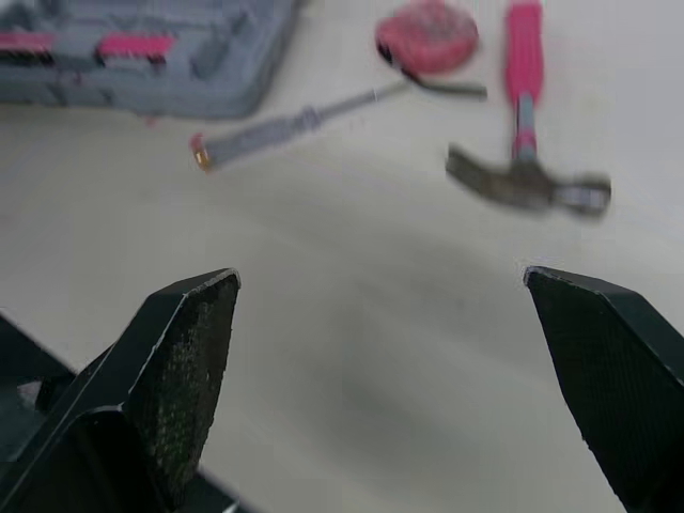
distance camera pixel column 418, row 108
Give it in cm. 23.7 cm.
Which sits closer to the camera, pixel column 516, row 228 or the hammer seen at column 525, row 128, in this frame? Pixel column 516, row 228.
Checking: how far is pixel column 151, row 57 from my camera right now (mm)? 252 mm.
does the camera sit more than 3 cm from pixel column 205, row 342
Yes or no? Yes.
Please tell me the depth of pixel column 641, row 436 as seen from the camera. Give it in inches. 2.5 in.
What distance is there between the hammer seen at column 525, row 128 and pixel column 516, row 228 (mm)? 63 mm.
